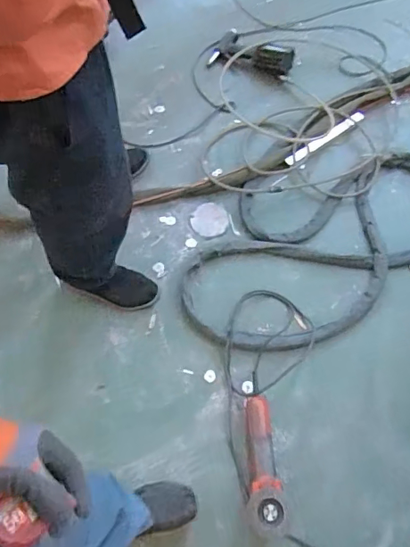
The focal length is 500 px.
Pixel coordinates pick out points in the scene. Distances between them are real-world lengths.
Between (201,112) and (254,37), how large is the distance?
14.97 inches

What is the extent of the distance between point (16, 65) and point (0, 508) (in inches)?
17.05

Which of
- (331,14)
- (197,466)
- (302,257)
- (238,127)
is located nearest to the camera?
(197,466)

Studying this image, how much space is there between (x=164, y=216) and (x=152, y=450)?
609 mm

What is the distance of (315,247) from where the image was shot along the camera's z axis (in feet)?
4.531

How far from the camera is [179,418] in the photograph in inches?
48.31

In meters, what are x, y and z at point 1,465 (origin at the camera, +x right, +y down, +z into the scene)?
(-0.177, 0.164, 0.458)

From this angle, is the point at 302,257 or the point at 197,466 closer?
the point at 197,466

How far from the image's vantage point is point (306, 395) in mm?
1222

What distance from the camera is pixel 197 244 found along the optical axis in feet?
4.551

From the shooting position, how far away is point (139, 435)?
121.3 cm

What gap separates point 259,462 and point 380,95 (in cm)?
116.5

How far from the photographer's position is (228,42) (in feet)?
5.458

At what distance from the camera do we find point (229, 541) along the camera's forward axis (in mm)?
1137

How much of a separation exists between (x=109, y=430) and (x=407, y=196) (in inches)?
40.42

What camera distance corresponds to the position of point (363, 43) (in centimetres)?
166.9

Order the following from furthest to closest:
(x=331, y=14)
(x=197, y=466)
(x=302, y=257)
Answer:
1. (x=331, y=14)
2. (x=302, y=257)
3. (x=197, y=466)

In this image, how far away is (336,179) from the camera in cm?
144.7

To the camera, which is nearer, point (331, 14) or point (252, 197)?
point (252, 197)

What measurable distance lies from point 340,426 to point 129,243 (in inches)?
27.80

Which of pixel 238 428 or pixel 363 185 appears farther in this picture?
pixel 363 185

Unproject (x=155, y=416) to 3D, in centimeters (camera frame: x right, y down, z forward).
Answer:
(-11.6, 33.1, 123.3)

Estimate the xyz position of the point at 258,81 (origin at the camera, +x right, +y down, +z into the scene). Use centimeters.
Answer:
(18.0, -63.9, 159.2)
